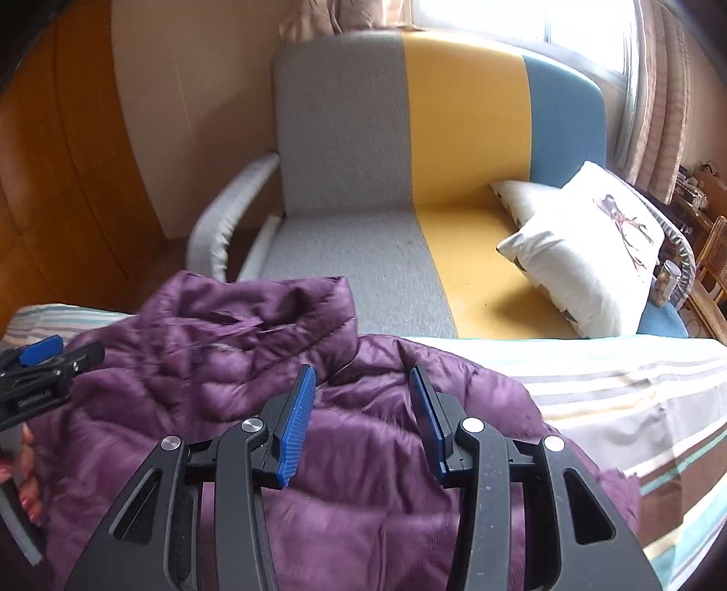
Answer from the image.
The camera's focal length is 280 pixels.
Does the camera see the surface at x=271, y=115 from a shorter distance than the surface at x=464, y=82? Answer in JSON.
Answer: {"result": false}
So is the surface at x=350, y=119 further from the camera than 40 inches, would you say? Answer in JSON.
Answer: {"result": false}
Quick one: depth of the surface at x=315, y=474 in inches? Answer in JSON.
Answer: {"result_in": 4.6}
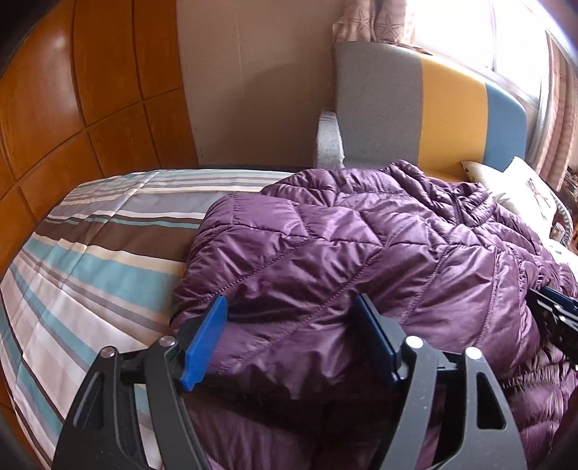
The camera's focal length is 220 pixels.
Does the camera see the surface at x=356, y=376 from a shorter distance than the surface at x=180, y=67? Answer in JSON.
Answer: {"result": true}
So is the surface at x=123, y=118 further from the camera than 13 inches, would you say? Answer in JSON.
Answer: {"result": true}
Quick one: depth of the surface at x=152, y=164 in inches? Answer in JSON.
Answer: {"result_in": 39.8}
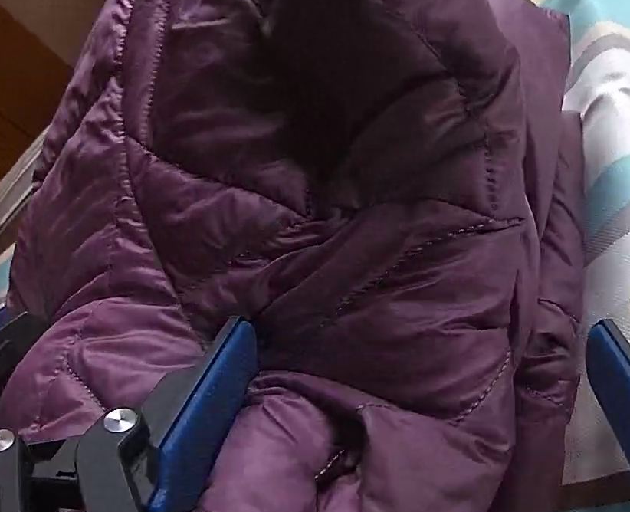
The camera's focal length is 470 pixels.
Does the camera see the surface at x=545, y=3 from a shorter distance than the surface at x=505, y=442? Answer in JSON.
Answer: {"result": false}
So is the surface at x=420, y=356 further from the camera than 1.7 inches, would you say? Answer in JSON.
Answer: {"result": true}
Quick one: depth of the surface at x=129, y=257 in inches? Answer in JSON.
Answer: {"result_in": 5.4}
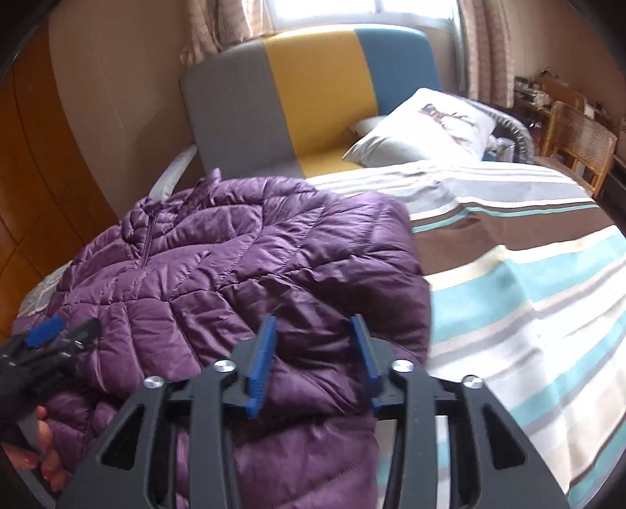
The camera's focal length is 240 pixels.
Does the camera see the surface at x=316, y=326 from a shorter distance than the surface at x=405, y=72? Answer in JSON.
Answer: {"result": true}
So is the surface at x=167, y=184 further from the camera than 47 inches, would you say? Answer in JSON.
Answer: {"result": false}
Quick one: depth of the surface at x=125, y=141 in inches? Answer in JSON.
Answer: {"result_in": 37.3}
